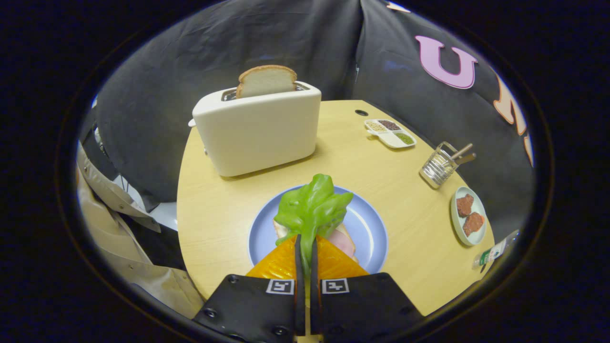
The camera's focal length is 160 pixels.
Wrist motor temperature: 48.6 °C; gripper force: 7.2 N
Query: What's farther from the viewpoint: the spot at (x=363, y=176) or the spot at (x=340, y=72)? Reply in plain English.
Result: Looks like the spot at (x=340, y=72).
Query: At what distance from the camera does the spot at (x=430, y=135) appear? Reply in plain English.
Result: Its depth is about 49.3 centimeters.
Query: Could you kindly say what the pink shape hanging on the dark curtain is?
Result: A letter U
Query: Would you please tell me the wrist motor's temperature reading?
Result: The wrist motor temperature is 48.6 °C.
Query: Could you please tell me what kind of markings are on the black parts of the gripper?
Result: Black-and-white square markers
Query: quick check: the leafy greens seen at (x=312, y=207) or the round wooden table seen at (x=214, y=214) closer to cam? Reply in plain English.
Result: Closer: the leafy greens
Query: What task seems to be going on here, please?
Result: Making a sandwich
